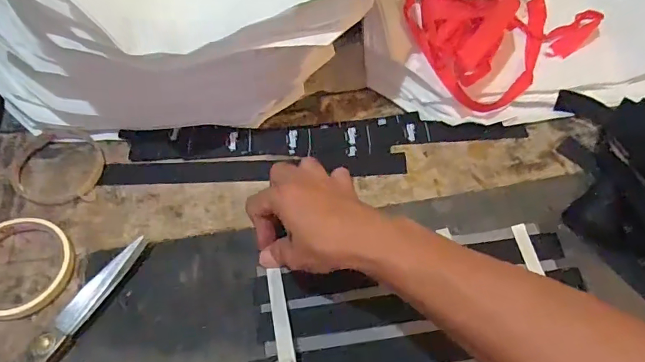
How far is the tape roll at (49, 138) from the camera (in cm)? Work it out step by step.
Opposite edges: (10, 167), (104, 167)
Actual size ≈ 9.3 cm
Size in pixels = 104 - 10 = 94 px
Focal length ≈ 470 px
Depth = focal length * actual size / size in pixels = 470 * 9.3 / 94 = 46.5 cm
